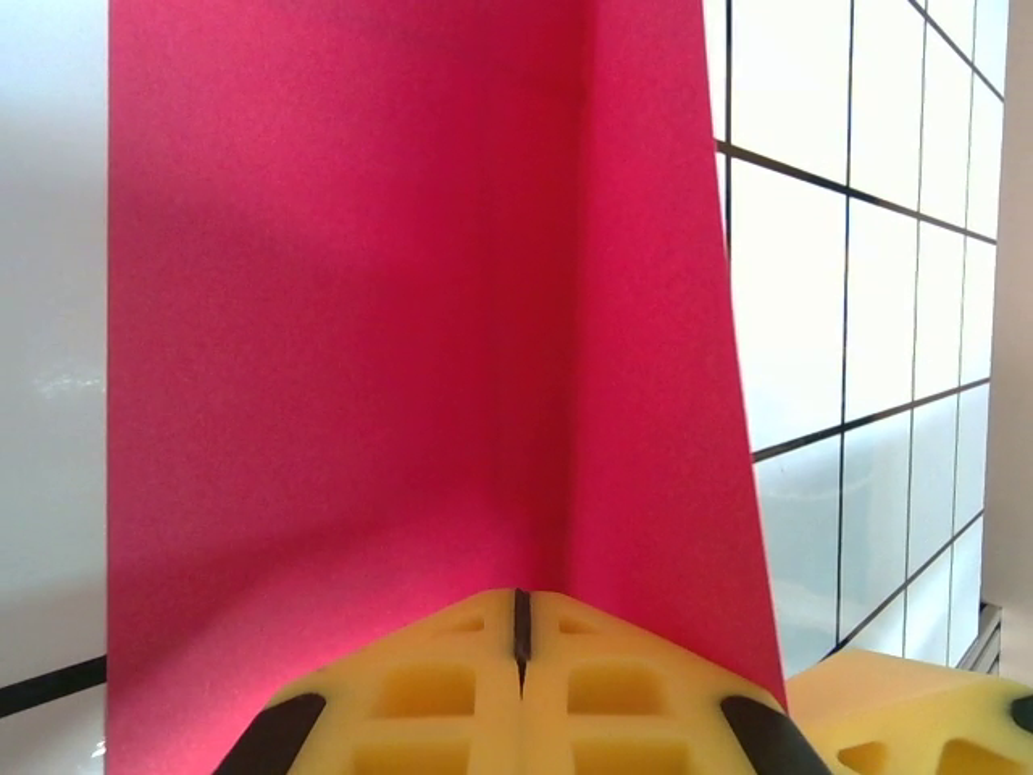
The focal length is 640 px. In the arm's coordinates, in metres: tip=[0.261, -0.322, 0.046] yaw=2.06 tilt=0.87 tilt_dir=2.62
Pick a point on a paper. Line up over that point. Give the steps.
Paper: at (404, 291)
Where the gripper would land: (391, 570)
Error right in the image ≈ 0.003 m
Error up in the image ≈ 0.052 m
Image right, in the arm's axes = (cos(yaw), sin(yaw)) = (cos(2.06), sin(2.06)) = (-0.470, 0.883)
Image up, in the arm's axes = (-sin(yaw), cos(yaw)) = (-0.883, -0.470)
Move = error right * image right + error up * image up = 0.003 * (-0.470, 0.883) + 0.052 * (-0.883, -0.470) = (-0.047, -0.022) m
Goal = tip + move = (0.261, -0.322) + (-0.047, -0.022) = (0.214, -0.344) m
Distance to move = sqrt((-0.047)^2 + (-0.022)^2) = 0.052 m
Already lined up (within 0.02 m)? 0.052 >= 0.02, so no
